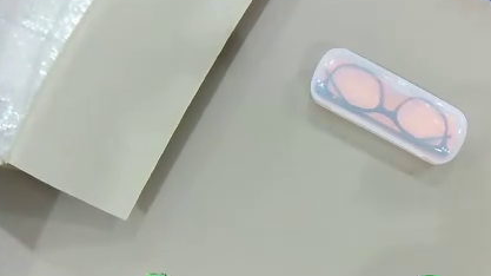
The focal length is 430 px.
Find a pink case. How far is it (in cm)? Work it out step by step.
Pixel: (390, 105)
Edges: (315, 68), (460, 144)
Span in pixels = √((460 - 315)² + (144 - 68)²) = 164 px
Real span ≈ 16.7 cm
Distance = focal length · real span / span in pixels = 430 · 16.7 / 164 = 43.8 cm
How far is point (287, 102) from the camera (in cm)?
42.3
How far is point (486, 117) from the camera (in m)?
0.43
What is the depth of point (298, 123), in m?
0.42
